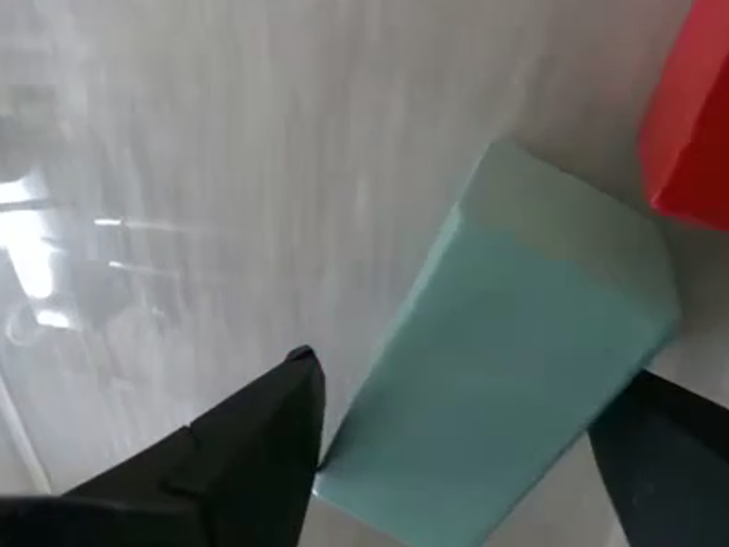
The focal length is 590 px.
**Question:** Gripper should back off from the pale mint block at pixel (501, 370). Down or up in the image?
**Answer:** down

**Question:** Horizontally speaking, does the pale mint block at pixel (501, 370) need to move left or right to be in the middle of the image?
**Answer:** left

